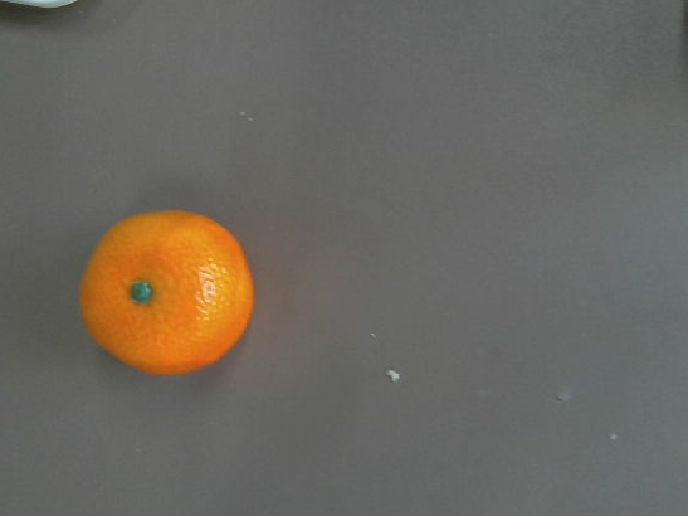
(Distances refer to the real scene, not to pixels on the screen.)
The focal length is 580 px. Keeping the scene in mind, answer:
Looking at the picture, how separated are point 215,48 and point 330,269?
0.416 feet

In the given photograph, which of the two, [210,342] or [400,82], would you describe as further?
[400,82]

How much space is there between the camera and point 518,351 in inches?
10.40

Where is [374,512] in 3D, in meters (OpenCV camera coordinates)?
(0.014, 0.119, 0.268)

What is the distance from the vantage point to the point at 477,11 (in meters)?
0.279

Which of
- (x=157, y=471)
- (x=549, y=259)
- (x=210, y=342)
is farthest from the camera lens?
(x=157, y=471)

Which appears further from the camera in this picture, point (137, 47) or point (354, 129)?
point (137, 47)

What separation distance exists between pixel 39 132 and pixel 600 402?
1.010 ft

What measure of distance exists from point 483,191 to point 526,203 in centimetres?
2.0

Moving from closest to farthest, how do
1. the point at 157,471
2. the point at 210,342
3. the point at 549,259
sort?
the point at 210,342
the point at 549,259
the point at 157,471

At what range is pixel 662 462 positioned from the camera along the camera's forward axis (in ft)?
0.824

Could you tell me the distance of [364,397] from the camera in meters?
0.273

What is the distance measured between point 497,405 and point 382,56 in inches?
6.89

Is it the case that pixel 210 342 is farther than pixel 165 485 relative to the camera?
No

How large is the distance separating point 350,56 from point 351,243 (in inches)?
3.63

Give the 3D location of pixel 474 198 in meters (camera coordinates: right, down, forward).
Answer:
(0.061, -0.028, 0.272)

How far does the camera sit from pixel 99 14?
30.9 cm

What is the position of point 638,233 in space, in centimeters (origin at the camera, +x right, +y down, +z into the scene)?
(13.3, -1.1, 26.0)

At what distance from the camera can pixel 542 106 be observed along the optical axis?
27.1 centimetres

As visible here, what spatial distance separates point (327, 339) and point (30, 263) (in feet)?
0.526

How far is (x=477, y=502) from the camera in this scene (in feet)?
0.859

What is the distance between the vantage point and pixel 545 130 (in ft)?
0.885

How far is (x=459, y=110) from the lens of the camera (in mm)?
277
